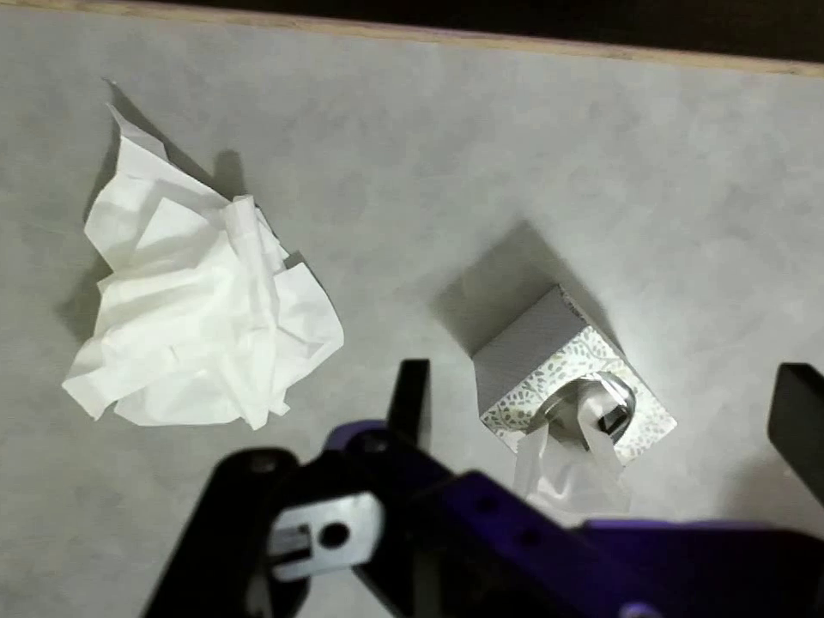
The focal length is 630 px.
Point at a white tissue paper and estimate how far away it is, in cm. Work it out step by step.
Position in the image: (219, 329)
Opposite edges: (108, 263), (325, 294)
Size in pixels = √((325 − 108)² + (294 − 263)²) = 219 px
Actual size ≈ 18.9 cm
Depth = focal length × actual size ÷ size in pixels = 630 × 18.9 ÷ 219 = 54.4 cm
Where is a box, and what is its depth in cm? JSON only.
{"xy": [551, 346], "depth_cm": 48.7}
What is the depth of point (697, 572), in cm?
8.7
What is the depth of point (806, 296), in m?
0.613
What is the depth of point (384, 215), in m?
0.571
